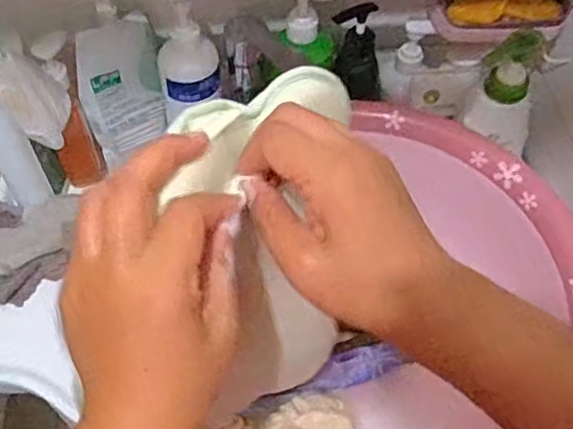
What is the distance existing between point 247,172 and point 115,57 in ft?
1.317

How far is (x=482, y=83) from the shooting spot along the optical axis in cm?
64.1

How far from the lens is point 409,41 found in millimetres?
702

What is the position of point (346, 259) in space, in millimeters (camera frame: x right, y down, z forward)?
(26, 20, 303)

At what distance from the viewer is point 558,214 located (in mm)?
581

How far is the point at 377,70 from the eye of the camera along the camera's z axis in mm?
737

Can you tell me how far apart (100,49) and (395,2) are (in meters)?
0.356

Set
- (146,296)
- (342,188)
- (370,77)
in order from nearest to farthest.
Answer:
(146,296) → (342,188) → (370,77)

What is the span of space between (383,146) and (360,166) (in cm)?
35.6

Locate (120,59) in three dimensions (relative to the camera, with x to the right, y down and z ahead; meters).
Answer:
(-0.178, -0.168, 0.681)

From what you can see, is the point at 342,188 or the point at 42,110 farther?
the point at 42,110

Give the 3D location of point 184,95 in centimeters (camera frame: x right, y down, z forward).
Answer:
(-10.9, -12.8, 68.9)

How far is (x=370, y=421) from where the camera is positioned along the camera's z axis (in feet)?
2.030

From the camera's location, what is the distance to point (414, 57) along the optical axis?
0.704m

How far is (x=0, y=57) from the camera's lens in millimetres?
565

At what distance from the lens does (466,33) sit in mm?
645

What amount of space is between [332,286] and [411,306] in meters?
0.036

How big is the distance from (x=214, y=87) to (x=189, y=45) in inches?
2.31

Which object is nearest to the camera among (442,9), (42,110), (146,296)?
(146,296)

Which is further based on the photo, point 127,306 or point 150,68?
point 150,68

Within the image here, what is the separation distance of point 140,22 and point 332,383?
40.8cm

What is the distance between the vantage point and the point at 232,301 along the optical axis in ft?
1.036

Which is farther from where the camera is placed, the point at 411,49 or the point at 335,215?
the point at 411,49
